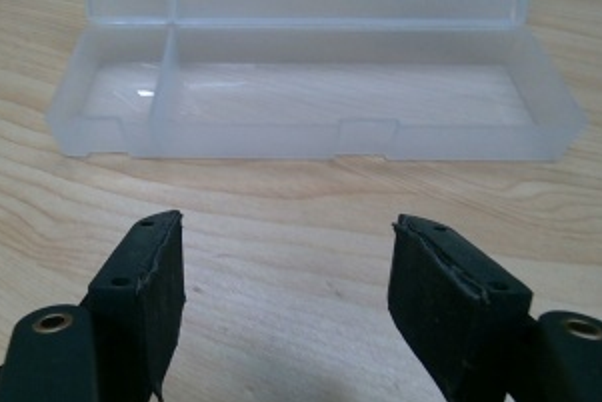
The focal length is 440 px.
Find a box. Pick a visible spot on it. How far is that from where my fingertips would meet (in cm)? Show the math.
Where the fingertips would meet: pixel (285, 257), depth ≈ 11.2 cm
Box: pixel (213, 75), depth ≈ 21.7 cm
Ahead = object depth - fingertip depth = 21.7 - 11.2 = 10.5 cm
Right of the fingertips ≈ -2.8 cm
Down from the fingertips ≈ -8.5 cm
Straight-line distance = sqrt(ahead^2 + right^2 + down^2) = sqrt(10.5^2 + (-2.8)^2 + (-8.5)^2) = 13.8 cm
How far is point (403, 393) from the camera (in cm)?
12.9
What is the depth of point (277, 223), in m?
0.17
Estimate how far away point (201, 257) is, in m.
0.16
